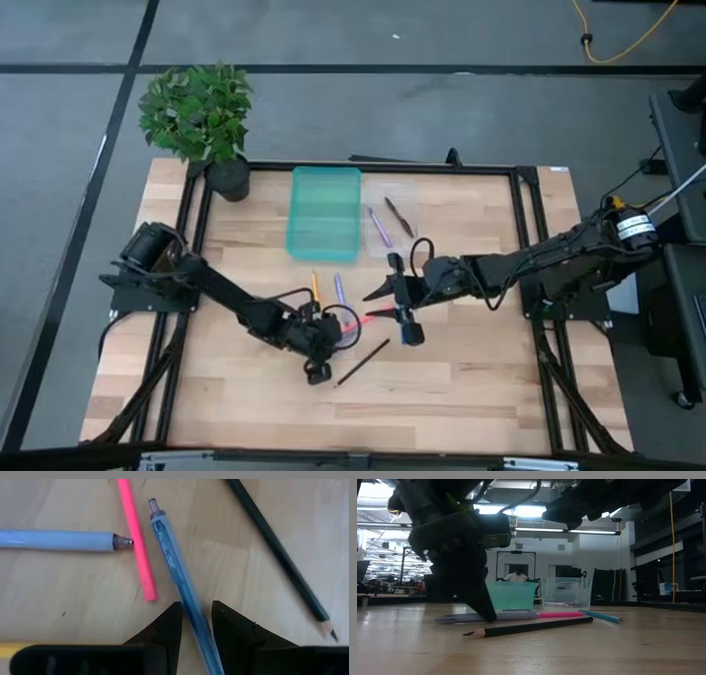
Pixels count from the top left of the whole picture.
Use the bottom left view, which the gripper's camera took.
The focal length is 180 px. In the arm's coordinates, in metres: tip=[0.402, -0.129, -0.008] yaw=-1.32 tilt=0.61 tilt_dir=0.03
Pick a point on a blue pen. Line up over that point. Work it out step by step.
Blue pen: at (177, 574)
Going straight down, the gripper lands at: (192, 609)
Error right in the image ≈ -0.012 m
Error up in the image ≈ 0.019 m
Image right, in the arm's axes = (cos(yaw), sin(yaw)) = (cos(-1.32), sin(-1.32)) = (0.248, -0.969)
Image up, in the arm's axes = (-sin(yaw), cos(yaw)) = (0.969, 0.248)
Move = error right × image right + error up × image up = -0.012 × (0.248, -0.969) + 0.019 × (0.969, 0.248) = (0.015, 0.016) m
New position = tip + move = (0.402, -0.129) + (0.015, 0.016) = (0.417, -0.113) m
Distance to move = √(0.015² + 0.016²) = 0.022 m
Already lined up (within 0.02 m)? 0.022 ≥ 0.02, so no
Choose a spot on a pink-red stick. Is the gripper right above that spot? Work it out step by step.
Pink-red stick: at (136, 539)
Going straight down, the gripper lands at: (192, 609)
Error right in the image ≈ -0.035 m
Error up in the image ≈ 0.038 m
Image right, in the arm's axes = (cos(yaw), sin(yaw)) = (cos(-1.32), sin(-1.32)) = (0.248, -0.969)
Image up, in the arm's axes = (-sin(yaw), cos(yaw)) = (0.969, 0.248)
Move = error right × image right + error up × image up = -0.035 × (0.248, -0.969) + 0.038 × (0.969, 0.248) = (0.028, 0.043) m
New position = tip + move = (0.402, -0.129) + (0.028, 0.043) = (0.430, -0.086) m
Distance to move = √(0.028² + 0.043²) = 0.051 m
Lined up (within 0.02 m)? 0.051 ≥ 0.02, so no
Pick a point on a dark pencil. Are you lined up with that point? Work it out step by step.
Dark pencil: at (281, 552)
Going straight down, the gripper lands at: (192, 609)
Error right in the image ≈ 0.057 m
Error up in the image ≈ 0.037 m
Image right, in the arm's axes = (cos(yaw), sin(yaw)) = (cos(-1.32), sin(-1.32)) = (0.248, -0.969)
Image up, in the arm's axes = (-sin(yaw), cos(yaw)) = (0.969, 0.248)
Move = error right × image right + error up × image up = 0.057 × (0.248, -0.969) + 0.037 × (0.969, 0.248) = (0.050, -0.046) m
New position = tip + move = (0.402, -0.129) + (0.050, -0.046) = (0.452, -0.175) m
Distance to move = √(0.050² + (-0.046)²) = 0.068 m
Lined up (within 0.02 m)? 0.068 ≥ 0.02, so no
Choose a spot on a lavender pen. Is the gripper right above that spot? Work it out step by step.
Lavender pen: at (57, 540)
Going straight down, the gripper lands at: (192, 609)
Error right in the image ≈ -0.077 m
Error up in the image ≈ 0.035 m
Image right, in the arm's axes = (cos(yaw), sin(yaw)) = (cos(-1.32), sin(-1.32)) = (0.248, -0.969)
Image up, in the arm's axes = (-sin(yaw), cos(yaw)) = (0.969, 0.248)
Move = error right × image right + error up × image up = -0.077 × (0.248, -0.969) + 0.035 × (0.969, 0.248) = (0.015, 0.083) m
New position = tip + move = (0.402, -0.129) + (0.015, 0.083) = (0.417, -0.046) m
Distance to move = √(0.015² + 0.083²) = 0.084 m
Lined up (within 0.02 m)? 0.084 ≥ 0.02, so no
